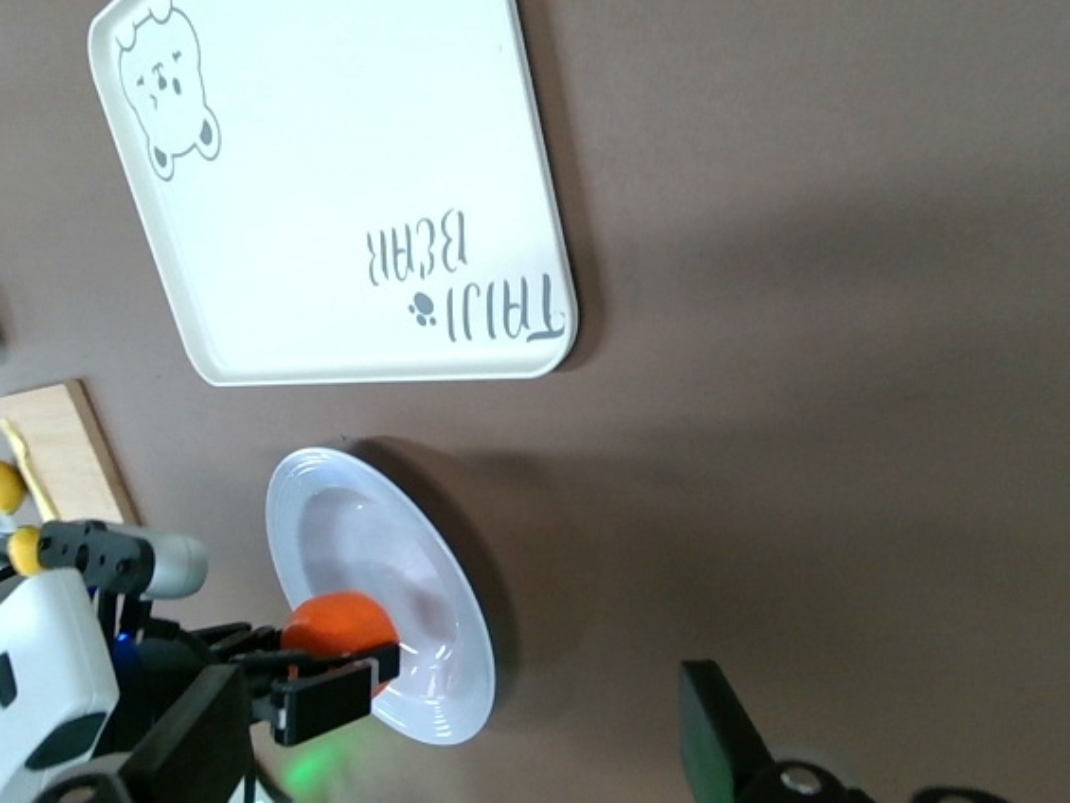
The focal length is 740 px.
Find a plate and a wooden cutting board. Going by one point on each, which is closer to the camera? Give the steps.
Plate: at (343, 527), depth ≈ 51.3 cm
Wooden cutting board: at (74, 468), depth ≈ 85.9 cm
Depths: 51.3 < 85.9
Closer: plate
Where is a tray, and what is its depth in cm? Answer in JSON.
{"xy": [322, 114], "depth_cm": 39.7}
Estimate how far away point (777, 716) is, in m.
0.344
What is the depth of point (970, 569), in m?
0.265
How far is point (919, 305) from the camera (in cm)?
24.7
